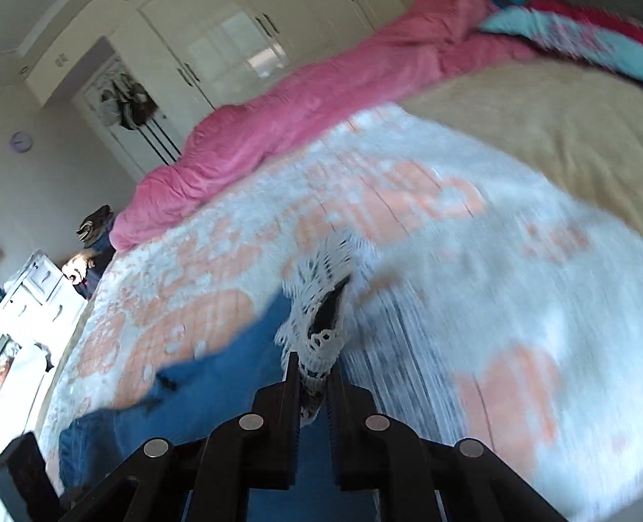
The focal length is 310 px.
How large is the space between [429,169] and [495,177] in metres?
0.093

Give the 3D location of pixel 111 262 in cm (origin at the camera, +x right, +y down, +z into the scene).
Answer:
(-87.8, -1.3, 107.2)

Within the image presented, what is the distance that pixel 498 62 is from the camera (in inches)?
25.44

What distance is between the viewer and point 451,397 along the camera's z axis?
166 millimetres

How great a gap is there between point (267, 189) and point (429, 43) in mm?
695

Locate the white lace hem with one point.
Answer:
(321, 308)

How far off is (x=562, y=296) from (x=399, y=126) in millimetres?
478

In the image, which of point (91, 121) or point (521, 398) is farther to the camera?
point (91, 121)

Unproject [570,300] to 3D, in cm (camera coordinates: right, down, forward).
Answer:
(17.7, 2.3, 16.3)

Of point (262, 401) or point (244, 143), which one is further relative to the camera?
point (244, 143)

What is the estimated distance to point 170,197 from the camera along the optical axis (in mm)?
848

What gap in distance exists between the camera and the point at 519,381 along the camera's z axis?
0.150m

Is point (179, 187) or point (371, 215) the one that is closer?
point (371, 215)

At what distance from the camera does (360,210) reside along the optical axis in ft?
1.279

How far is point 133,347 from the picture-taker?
0.446m

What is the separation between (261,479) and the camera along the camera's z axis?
61 millimetres

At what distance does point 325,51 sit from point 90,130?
2641 millimetres

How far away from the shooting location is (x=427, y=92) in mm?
671
